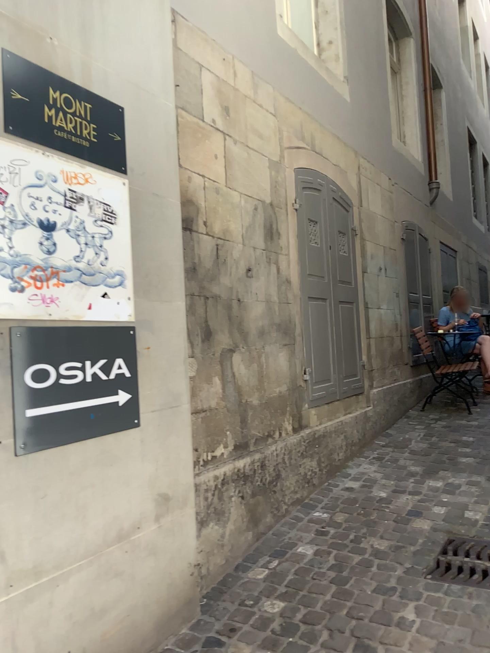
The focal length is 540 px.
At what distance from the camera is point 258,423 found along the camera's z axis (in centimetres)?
316

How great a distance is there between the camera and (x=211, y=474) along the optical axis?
8.89ft

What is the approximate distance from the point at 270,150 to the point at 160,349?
5.89 feet

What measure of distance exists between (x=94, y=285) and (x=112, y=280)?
0.10m

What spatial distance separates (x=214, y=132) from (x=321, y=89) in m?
1.88

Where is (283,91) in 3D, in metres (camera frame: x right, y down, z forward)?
(0.26, -1.61, 3.75)

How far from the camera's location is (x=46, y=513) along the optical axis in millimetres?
1759

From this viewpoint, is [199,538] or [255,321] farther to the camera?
[255,321]

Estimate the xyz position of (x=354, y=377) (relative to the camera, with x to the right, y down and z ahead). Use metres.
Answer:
(0.90, 0.44, 4.48)

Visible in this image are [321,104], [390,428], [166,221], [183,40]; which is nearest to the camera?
[166,221]

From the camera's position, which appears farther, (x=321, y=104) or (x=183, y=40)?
(x=321, y=104)

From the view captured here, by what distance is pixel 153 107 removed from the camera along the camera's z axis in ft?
7.79

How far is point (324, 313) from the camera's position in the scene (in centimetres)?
405

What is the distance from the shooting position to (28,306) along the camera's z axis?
68.6 inches

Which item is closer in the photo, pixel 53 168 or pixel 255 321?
pixel 53 168

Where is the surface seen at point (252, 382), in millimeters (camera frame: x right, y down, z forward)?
(39, 337, 3148)

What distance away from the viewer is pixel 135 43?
230 cm

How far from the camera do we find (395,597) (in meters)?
2.38

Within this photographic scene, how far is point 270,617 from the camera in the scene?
2.31 meters

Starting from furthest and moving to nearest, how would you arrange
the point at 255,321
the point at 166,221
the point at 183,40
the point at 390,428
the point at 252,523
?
1. the point at 390,428
2. the point at 255,321
3. the point at 252,523
4. the point at 183,40
5. the point at 166,221

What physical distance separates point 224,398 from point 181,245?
0.86 m

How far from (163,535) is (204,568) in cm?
45

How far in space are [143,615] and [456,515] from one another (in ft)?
6.31
